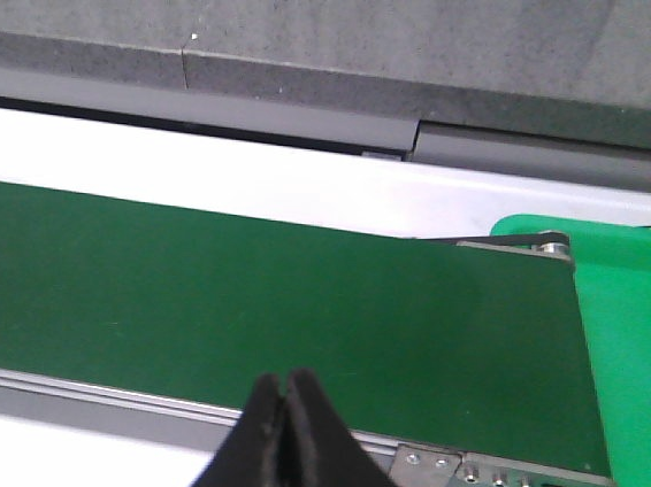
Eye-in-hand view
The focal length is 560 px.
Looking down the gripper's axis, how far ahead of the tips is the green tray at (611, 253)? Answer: 34.2 centimetres.
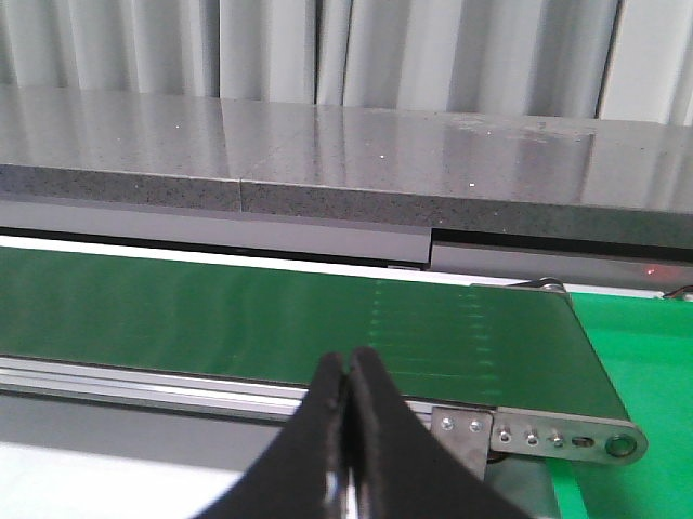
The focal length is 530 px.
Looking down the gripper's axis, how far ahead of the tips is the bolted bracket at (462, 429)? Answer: 15.3 centimetres.
